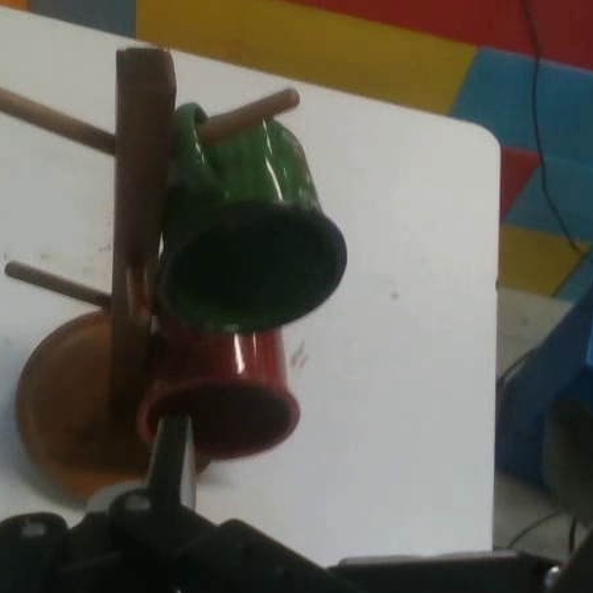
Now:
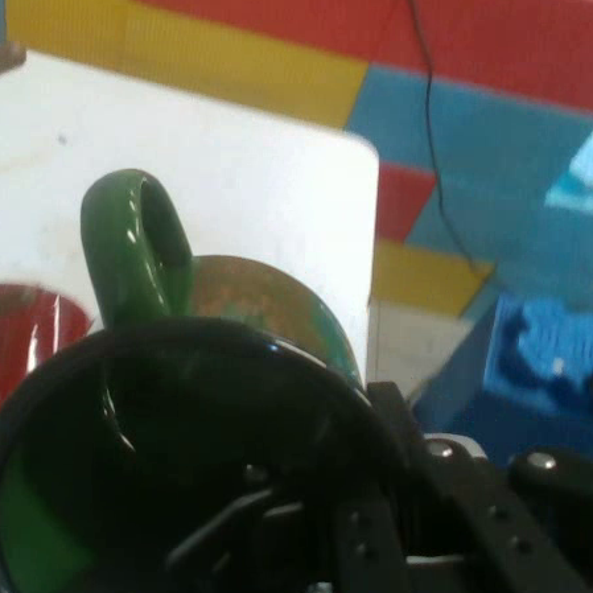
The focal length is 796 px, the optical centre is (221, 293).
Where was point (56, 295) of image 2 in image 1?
hidden
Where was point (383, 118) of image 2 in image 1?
[490, 101]
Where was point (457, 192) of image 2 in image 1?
[559, 171]
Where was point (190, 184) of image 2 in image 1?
[328, 172]
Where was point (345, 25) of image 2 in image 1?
[457, 15]
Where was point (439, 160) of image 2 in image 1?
[542, 141]
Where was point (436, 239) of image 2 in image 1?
[535, 216]
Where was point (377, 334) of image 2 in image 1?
hidden
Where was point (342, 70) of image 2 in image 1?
[452, 57]
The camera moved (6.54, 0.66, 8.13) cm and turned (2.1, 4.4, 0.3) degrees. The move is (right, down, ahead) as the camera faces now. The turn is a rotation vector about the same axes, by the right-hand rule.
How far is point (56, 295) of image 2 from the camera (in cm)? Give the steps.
In image 1: hidden, so can't triangulate
Depth ≈ 42.8 cm
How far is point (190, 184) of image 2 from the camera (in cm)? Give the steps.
In image 1: (328, 172)
Lens distortion: small
With the camera's turn undone = (328, 172) rotated by (-2.1, -4.4, -0.3) degrees = (265, 202)
Parallax in x = 265 - 190 = 75 px
Pixels from centre = 265 - 221 = 44 px
Depth = (focal length · move right - pixels from centre · move ahead) / parallax = (796 · 6.54 - 44 · 8.13) / 75 = (5205.84 - 357.72) / 75 = 4848.12 / 75 = 64.6 cm
